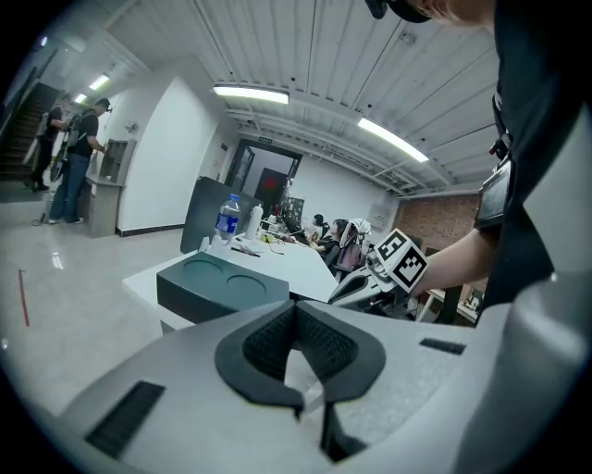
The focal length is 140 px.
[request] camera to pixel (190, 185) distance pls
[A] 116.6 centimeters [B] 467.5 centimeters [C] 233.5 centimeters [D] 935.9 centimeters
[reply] C
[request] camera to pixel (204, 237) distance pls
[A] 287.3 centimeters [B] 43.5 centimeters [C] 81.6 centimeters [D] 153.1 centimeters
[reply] B
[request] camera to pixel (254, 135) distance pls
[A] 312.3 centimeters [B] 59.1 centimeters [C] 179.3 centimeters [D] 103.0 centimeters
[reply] A
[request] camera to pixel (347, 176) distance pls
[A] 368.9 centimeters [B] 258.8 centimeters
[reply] A
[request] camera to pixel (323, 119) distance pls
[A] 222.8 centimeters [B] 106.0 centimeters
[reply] A
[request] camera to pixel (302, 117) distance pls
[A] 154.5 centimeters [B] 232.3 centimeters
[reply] B
